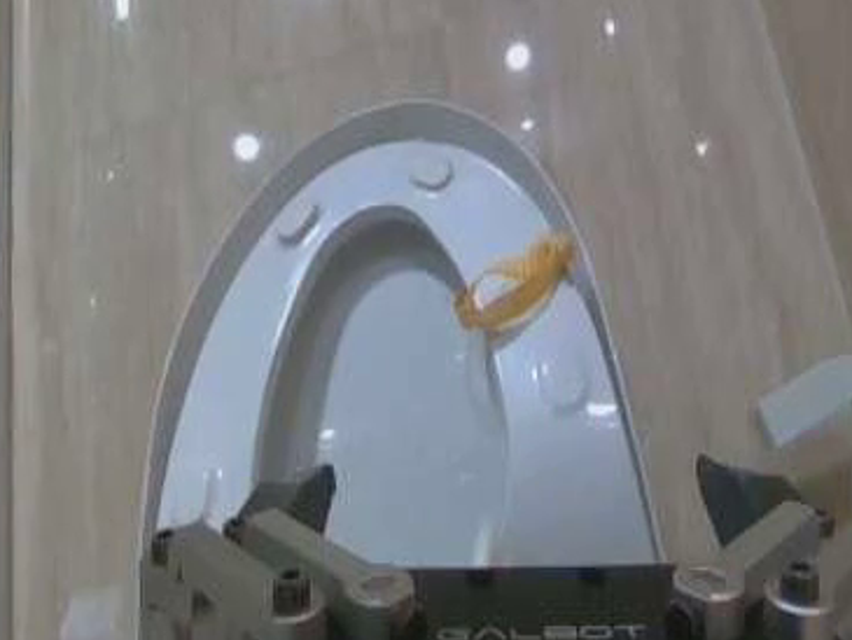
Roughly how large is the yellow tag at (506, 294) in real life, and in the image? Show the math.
Real size ≈ 9.4 cm
Opposite edges: (460, 321), (573, 256)
Size in pixels = sqrt((573 - 460)^2 + (321 - 256)^2) = 130 px
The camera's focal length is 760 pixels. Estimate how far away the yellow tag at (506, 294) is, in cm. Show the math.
Depth = focal length * real size / size in pixels = 760 * 9.4 / 130 = 55.0 cm
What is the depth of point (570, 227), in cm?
58.8
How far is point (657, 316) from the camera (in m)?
0.881
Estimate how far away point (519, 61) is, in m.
1.001
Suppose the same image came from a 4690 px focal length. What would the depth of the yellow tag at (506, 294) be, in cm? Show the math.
Depth = focal length * real size / size in pixels = 4690 * 9.4 / 130 = 339.1 cm
